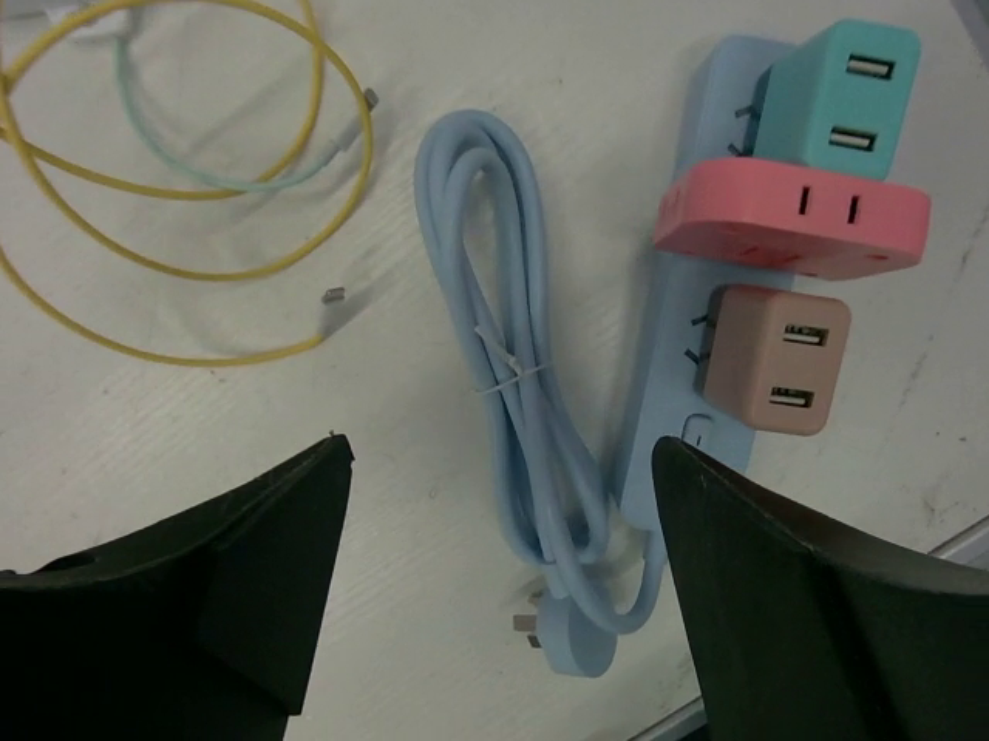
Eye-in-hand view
Can you estimate how wide the beige plug at [778, 351] actually is? In inches, please. Number only.
1.6
How much distance lies between the beige plug at [778, 351] and the pink plug at [736, 209], point to point? In inches, please. Number only.
1.8
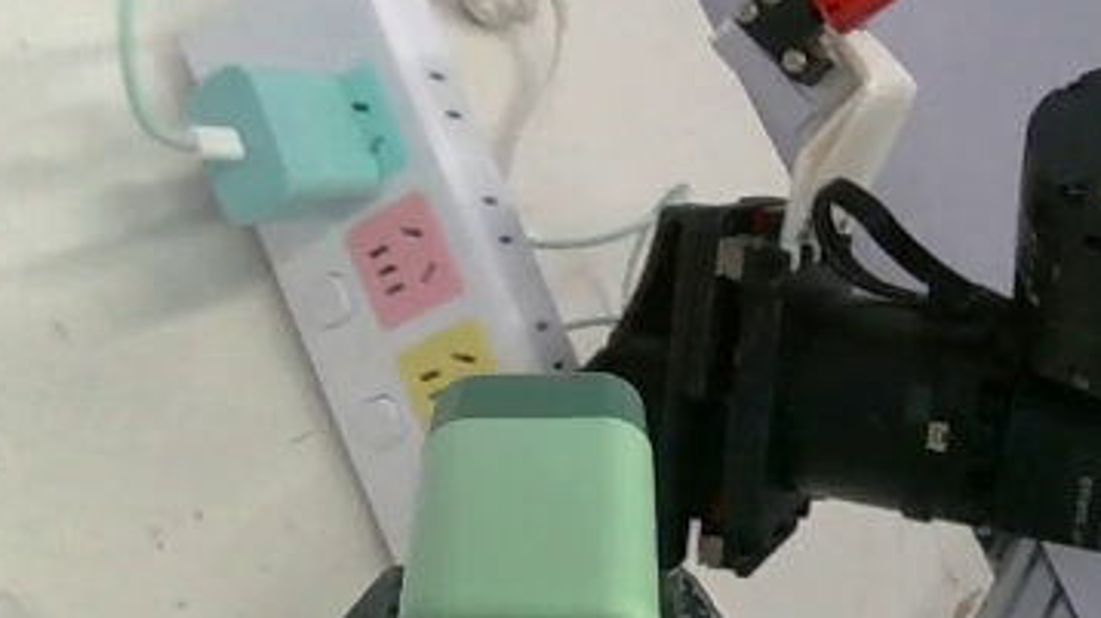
Can you estimate how wide the plug at [299, 142] actually is? In inches, please. Number only.
2.2
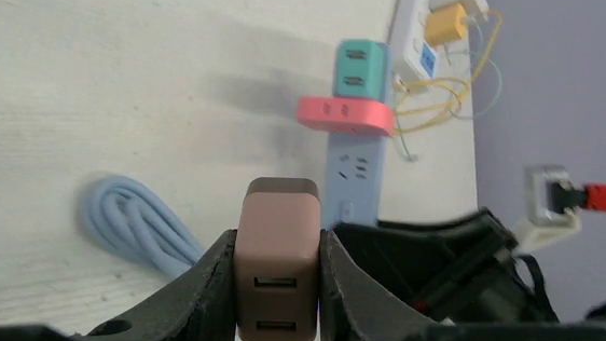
Can you estimate how wide the teal adapter at [360, 59] actually is? In inches, please. Number only.
1.3
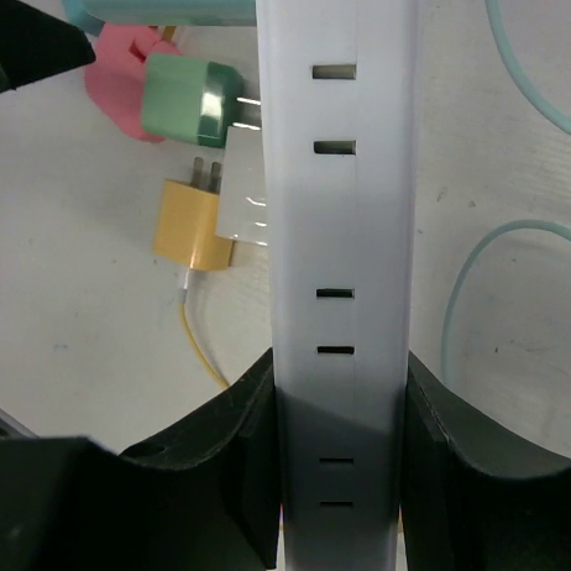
Can you estimate how wide the green plug at [189, 106] actually is? In inches, please. Number only.
2.1
